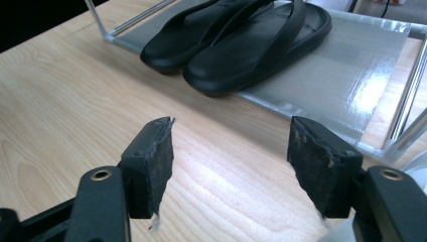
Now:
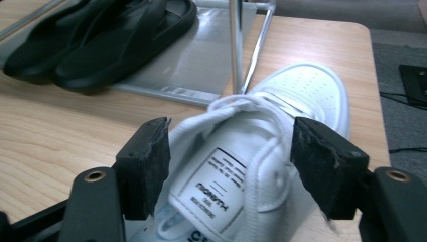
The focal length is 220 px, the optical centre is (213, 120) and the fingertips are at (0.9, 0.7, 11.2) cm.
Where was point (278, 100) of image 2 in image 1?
out of view
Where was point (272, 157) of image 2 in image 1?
out of view
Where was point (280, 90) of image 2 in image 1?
out of view
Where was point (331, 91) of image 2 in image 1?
out of view
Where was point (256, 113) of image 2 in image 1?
out of view
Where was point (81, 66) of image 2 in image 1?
[211, 67]
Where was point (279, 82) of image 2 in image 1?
out of view
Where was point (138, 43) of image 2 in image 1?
[273, 54]
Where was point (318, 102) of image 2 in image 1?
out of view
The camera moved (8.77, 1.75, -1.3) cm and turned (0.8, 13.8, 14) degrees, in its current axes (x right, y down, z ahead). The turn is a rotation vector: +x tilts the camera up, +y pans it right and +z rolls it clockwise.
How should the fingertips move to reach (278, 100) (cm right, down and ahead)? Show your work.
Match in image 1: out of view, so can't triangulate
Estimated depth ≈ 16.9 cm
Right of the camera = (x - centre x) * depth / focal length = (278 - 213) * 16.9 / 220 = 5.0 cm
Down from the camera = (y - centre y) * depth / focal length = (100 - 120) * 16.9 / 220 = -1.5 cm
From the fingertips = (right, down, depth) - fingertips = (5.0, -1.5, 16.9) - (0.9, 0.7, 11.2) = (4.1, -2.2, 5.7) cm
If I closed now, would that point be between the fingertips? no
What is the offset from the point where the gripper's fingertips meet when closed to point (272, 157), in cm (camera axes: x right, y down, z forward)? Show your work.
Match in image 1: out of view, so can't triangulate
Estimated depth ≈ 11.1 cm
Right of the camera = (x - centre x) * depth / focal length = (272 - 213) * 11.1 / 220 = 3.0 cm
Down from the camera = (y - centre y) * depth / focal length = (157 - 120) * 11.1 / 220 = 1.9 cm
From the fingertips = (right, down, depth) - fingertips = (3.0, 1.9, 11.1) - (0.9, 0.7, 11.2) = (2.1, 1.2, -0.1) cm
If I closed now, would that point be between the fingertips? maybe
